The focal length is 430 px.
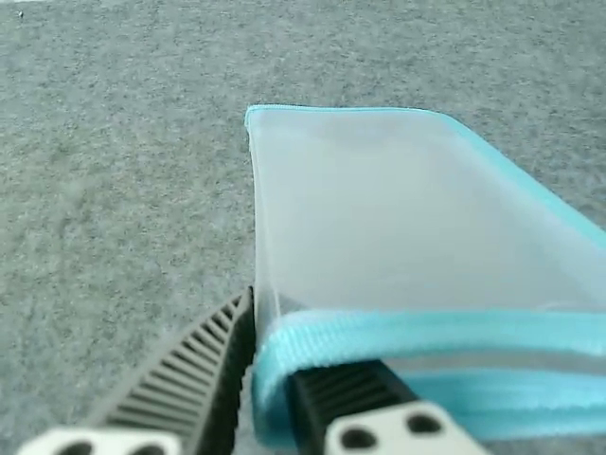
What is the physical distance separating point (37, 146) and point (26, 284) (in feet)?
0.326

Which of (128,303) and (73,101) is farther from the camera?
(73,101)

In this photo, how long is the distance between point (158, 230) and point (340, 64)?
194 mm

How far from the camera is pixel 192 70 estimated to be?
31.7cm

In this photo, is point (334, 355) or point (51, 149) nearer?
point (334, 355)

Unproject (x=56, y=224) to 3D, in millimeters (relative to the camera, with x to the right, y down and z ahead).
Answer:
(-132, -3, 231)

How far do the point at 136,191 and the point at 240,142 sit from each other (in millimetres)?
68

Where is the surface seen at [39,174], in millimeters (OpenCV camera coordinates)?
(-153, -33, 251)

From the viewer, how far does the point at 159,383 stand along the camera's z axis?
0.286 feet

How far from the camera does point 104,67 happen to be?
31.5cm

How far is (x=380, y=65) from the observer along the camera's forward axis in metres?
0.328

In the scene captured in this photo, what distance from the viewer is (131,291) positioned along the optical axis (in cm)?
20.8

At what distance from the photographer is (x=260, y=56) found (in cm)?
33.2

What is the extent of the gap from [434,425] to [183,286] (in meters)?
0.157

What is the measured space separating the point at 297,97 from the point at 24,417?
0.240 metres

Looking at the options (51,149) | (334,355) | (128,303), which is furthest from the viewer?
(51,149)

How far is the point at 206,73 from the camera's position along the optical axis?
316 mm

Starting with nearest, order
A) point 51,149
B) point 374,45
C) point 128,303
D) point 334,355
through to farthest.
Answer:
point 334,355 < point 128,303 < point 51,149 < point 374,45

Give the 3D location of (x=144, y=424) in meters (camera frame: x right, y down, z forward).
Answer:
(-0.029, 0.035, 0.078)

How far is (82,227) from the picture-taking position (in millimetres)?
230

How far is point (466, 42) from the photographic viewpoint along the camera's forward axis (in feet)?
1.129

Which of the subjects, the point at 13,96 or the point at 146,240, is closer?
the point at 146,240

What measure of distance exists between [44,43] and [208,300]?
26.7 centimetres
